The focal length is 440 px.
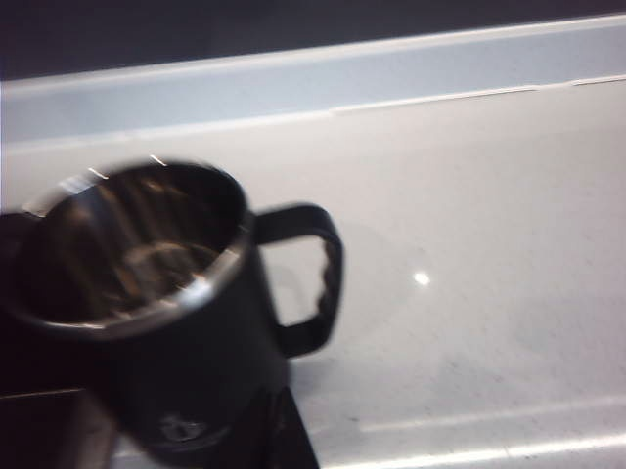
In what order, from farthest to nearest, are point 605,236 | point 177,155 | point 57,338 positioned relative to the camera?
point 177,155, point 605,236, point 57,338

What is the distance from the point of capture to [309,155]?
0.380m

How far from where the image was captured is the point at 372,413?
210 mm

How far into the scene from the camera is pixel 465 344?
0.763 feet

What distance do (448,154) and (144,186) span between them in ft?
0.846

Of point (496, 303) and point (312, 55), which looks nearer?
point (496, 303)

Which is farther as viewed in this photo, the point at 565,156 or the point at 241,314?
the point at 565,156

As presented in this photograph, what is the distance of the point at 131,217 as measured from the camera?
0.607ft

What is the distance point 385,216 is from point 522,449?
0.542 ft

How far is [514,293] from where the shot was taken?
0.834ft

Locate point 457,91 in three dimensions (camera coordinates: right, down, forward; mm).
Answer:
(132, -135, 424)

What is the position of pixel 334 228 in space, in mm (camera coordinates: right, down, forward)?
(6, -2, 170)

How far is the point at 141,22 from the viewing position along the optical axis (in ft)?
1.248

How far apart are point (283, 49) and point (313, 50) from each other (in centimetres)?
2.7

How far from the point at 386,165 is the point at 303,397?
0.672 ft

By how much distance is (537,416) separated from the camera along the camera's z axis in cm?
20.3

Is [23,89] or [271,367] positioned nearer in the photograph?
[271,367]

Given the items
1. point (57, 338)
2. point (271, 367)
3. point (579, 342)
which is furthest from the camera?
point (579, 342)

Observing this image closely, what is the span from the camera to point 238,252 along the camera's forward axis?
141 mm

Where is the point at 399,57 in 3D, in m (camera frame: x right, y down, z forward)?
(0.072, -0.158, 0.400)

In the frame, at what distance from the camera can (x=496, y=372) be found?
220mm

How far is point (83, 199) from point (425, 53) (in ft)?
1.079

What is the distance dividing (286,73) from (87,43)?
0.173 metres
